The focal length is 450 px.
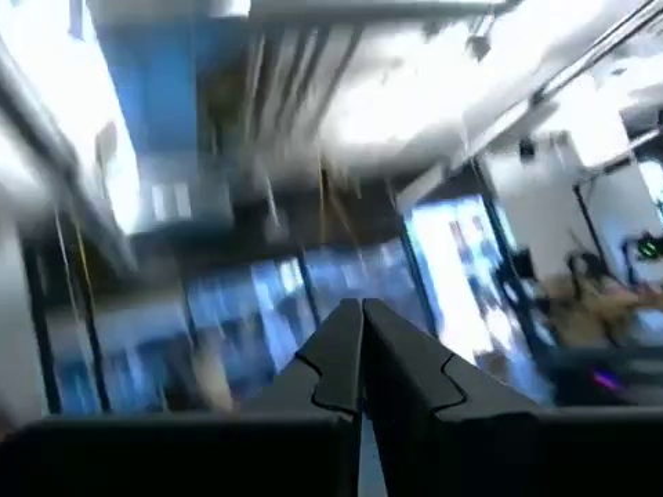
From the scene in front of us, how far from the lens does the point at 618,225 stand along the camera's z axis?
3.920m

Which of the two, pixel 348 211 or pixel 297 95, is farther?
pixel 348 211

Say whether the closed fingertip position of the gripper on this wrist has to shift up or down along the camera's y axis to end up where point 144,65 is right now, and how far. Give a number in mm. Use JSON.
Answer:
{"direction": "up", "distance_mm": 1085}

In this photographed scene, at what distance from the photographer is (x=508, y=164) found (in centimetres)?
445.1

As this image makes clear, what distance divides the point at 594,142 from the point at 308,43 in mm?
3017

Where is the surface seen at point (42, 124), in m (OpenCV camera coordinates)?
(-1.732, -0.740, 2.649)

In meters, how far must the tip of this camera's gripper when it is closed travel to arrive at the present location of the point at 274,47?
2.889

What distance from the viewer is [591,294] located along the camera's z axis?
362.3 cm

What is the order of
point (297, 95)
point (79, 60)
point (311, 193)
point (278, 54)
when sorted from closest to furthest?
1. point (79, 60)
2. point (278, 54)
3. point (297, 95)
4. point (311, 193)

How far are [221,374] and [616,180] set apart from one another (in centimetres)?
386.1

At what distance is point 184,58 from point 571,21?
263.3 centimetres

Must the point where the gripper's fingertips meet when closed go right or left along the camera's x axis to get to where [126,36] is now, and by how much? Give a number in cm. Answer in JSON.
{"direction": "left", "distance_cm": 111.4}

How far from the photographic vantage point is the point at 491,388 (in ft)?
0.214

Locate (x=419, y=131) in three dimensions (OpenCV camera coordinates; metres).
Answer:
(0.777, -1.037, 4.000)

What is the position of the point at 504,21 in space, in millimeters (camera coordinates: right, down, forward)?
(1152, -1510, 2976)

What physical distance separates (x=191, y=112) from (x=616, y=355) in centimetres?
357.5

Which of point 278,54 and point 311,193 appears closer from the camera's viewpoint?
point 278,54

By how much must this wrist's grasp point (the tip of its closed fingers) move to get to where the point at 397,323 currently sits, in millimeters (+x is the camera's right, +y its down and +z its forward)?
(4, -3, -19)

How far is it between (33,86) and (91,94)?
0.294 m

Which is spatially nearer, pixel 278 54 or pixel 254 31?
pixel 254 31

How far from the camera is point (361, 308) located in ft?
0.324

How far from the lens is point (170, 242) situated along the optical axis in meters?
3.830

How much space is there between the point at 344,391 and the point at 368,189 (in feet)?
14.557

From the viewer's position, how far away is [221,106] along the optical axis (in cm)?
309.9

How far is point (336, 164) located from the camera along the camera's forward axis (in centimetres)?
421.1

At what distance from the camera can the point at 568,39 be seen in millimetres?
3287

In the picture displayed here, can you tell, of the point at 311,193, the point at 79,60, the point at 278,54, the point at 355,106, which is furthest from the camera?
the point at 311,193
